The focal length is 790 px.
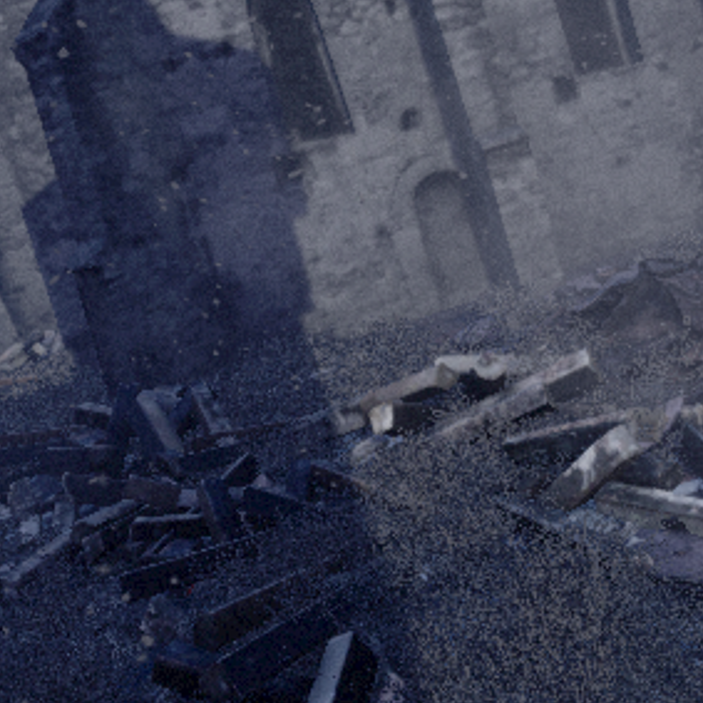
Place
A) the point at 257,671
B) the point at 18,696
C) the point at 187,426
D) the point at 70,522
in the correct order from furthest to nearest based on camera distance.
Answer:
the point at 187,426, the point at 70,522, the point at 18,696, the point at 257,671

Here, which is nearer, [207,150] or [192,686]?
[192,686]

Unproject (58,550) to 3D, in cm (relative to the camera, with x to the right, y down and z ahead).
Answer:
(-222, 143, 679)

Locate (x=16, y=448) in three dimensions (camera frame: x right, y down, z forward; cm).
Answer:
(-373, 96, 971)

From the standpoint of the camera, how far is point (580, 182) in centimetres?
1123

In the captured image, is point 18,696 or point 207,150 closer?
point 18,696

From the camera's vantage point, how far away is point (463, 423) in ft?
20.2

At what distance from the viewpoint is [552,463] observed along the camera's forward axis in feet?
18.5

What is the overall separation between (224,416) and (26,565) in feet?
7.78

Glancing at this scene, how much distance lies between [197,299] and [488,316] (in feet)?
13.0

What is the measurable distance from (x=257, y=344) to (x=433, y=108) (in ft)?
13.6

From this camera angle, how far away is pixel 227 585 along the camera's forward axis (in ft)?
17.8

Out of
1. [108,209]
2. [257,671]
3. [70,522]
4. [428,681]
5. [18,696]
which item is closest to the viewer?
[428,681]

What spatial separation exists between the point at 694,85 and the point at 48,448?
9835 millimetres

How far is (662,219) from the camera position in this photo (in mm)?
11459

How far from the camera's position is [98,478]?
8.06 meters

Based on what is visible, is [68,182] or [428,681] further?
[68,182]

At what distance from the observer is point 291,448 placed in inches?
298

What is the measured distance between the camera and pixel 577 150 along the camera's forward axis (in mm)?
11111

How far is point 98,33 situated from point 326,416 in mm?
6063

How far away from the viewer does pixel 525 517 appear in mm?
5164

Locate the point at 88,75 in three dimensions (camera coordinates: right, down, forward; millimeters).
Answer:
(-3273, -3471, 9697)

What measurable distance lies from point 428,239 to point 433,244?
10cm
